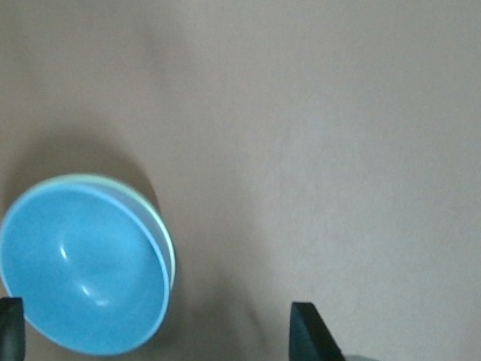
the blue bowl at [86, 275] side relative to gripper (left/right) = left
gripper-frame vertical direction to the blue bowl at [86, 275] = down
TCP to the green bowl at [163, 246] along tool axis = 177 millimetres
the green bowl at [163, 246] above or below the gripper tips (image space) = above
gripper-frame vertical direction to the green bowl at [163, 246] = down
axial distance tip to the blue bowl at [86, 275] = 207 millimetres
